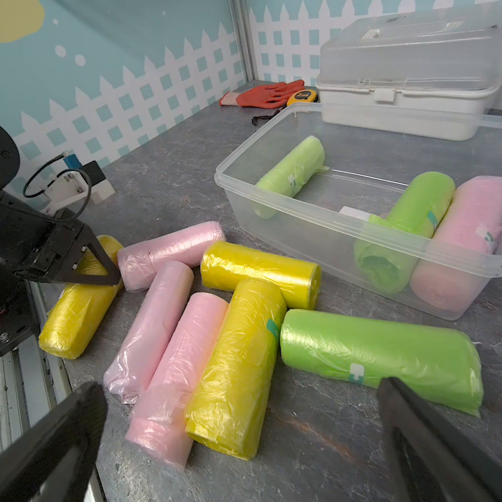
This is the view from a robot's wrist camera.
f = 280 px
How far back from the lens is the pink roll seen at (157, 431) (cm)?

~21.3 centimeters

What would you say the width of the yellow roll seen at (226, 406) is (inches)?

~2.2 inches

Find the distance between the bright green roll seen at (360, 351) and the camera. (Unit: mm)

~223 millimeters

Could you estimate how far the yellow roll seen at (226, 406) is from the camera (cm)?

~20.7 centimeters

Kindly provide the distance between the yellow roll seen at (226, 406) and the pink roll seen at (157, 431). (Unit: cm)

~5.7 centimeters

